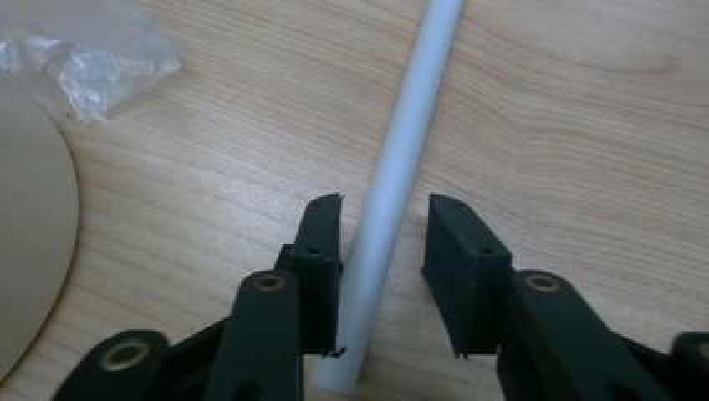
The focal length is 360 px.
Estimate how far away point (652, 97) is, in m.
0.13
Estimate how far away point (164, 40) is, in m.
0.13
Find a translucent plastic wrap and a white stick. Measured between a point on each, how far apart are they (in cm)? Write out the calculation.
Translucent plastic wrap: at (87, 50), depth: about 12.9 cm
White stick: at (335, 373), depth: about 8.9 cm
Difference across the image: about 13.2 cm
Depth difference = 12.9 - 8.9 = 4.0 cm
Distance = sqrt(difference across the image^2 + depth difference^2) = sqrt(13.2^2 + 4.0^2) = 13.8 cm
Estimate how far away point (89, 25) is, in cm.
12.9
